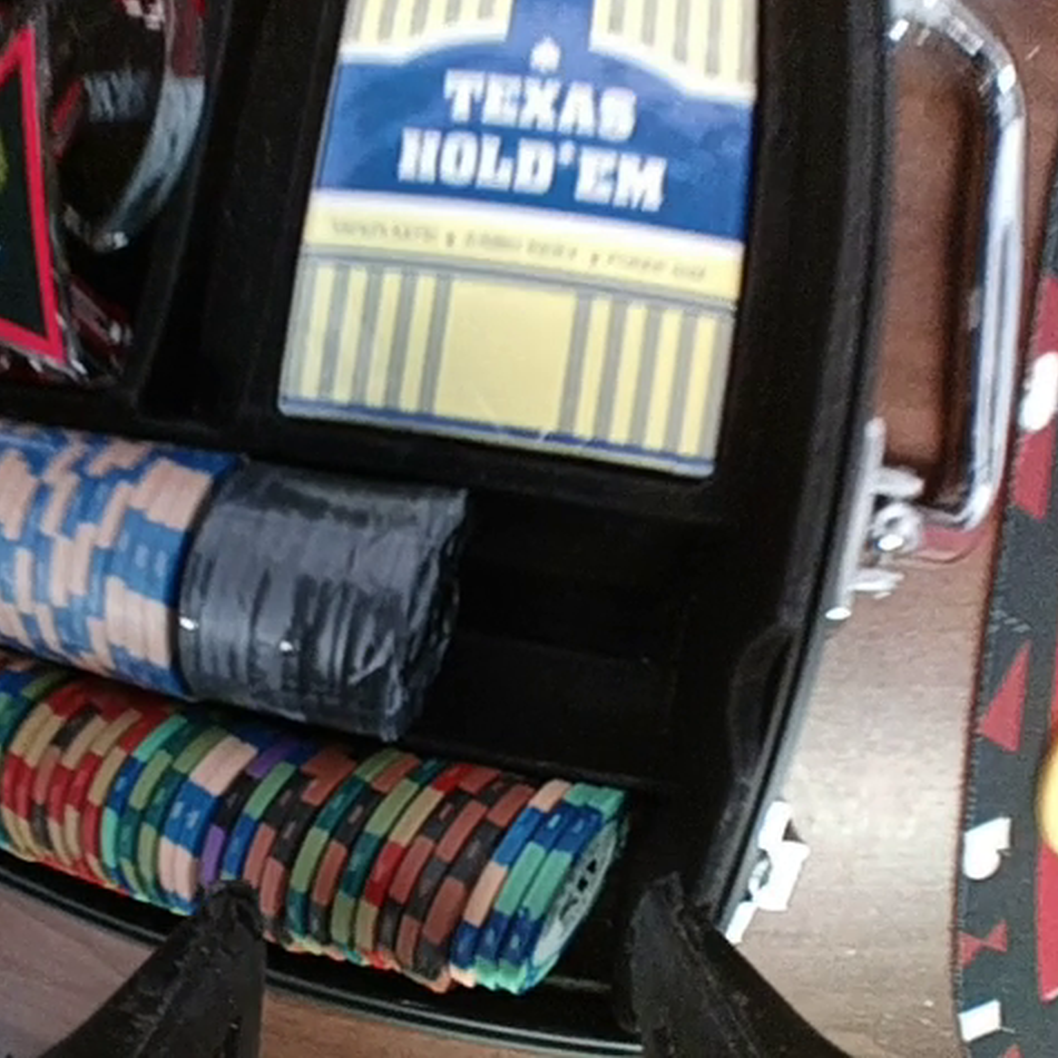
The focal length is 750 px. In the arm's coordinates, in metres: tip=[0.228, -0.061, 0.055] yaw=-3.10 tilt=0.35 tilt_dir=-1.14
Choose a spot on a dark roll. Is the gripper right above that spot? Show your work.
Dark roll: pixel (317, 606)
Spot straight below the gripper: (454, 902)
Offset right in the picture ≈ -0.017 m
Offset up in the picture ≈ 0.044 m
Picture right, in the arm's axes = (cos(yaw), sin(yaw)) = (cos(-3.10), sin(-3.10)) = (-0.999, -0.042)
Picture up, in the arm's axes = (-sin(yaw), cos(yaw)) = (0.042, -0.999)
Move = offset right · picture right + offset up · picture up = -0.017 · (-0.999, -0.042) + 0.044 · (0.042, -0.999) = (0.019, -0.043) m
Goal = tip + move = (0.228, -0.061) + (0.019, -0.043) = (0.247, -0.104) m
Distance to move = √(0.019² + (-0.043)²) = 0.047 m
Lined up (within 0.02 m)? 0.047 ≥ 0.02, so no
